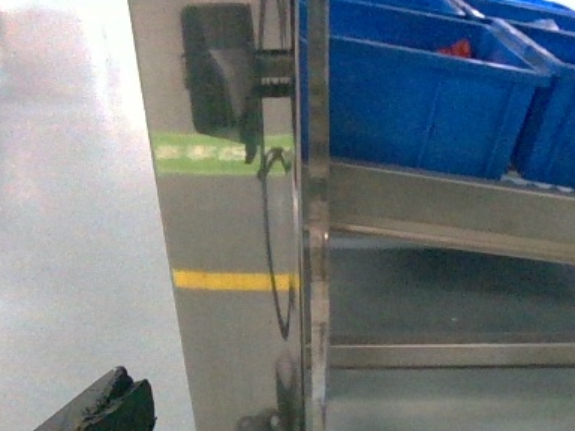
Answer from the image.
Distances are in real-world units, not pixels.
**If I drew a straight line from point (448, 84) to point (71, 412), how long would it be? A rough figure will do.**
Approximately 78 centimetres.

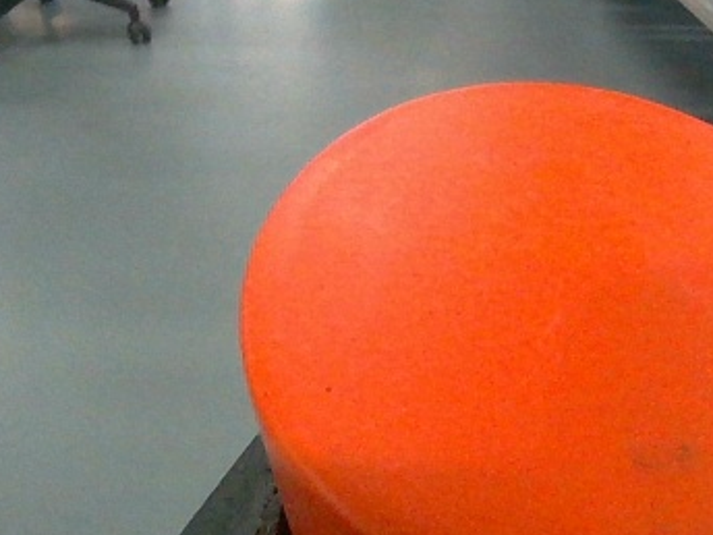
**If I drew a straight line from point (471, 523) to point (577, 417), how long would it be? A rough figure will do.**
Approximately 1 centimetre.

